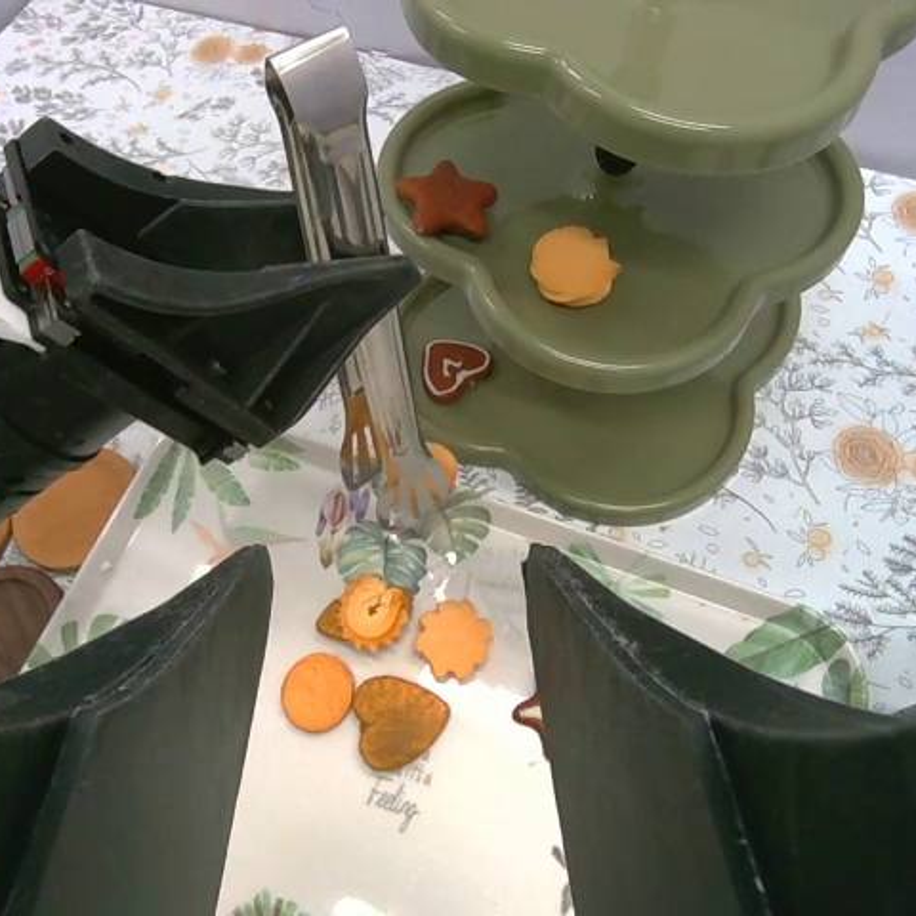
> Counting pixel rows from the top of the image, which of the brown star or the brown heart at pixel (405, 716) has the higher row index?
The brown heart
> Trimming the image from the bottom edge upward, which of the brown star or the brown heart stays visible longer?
The brown star
